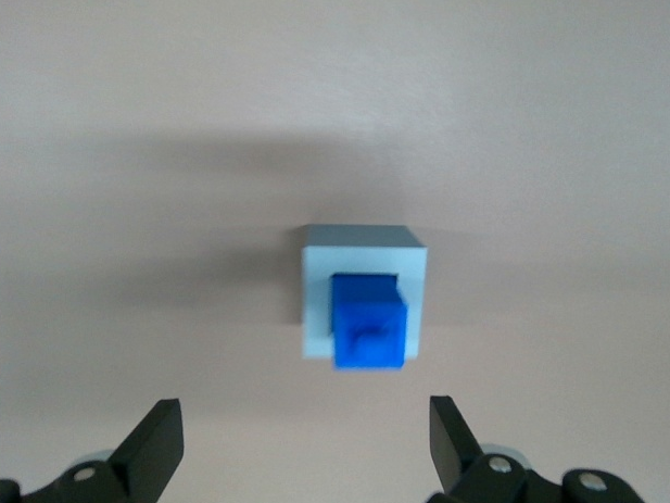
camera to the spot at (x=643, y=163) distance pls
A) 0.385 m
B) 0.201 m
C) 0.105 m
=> A)
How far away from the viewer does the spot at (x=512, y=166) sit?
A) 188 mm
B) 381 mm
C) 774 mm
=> B)
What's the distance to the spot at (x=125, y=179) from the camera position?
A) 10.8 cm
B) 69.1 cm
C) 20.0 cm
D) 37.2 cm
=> D)
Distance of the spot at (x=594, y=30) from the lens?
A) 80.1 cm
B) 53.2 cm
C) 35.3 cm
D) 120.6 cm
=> C)
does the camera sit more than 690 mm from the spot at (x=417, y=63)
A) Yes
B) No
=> B)
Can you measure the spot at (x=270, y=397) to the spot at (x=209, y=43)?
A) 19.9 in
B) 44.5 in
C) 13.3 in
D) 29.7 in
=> C)
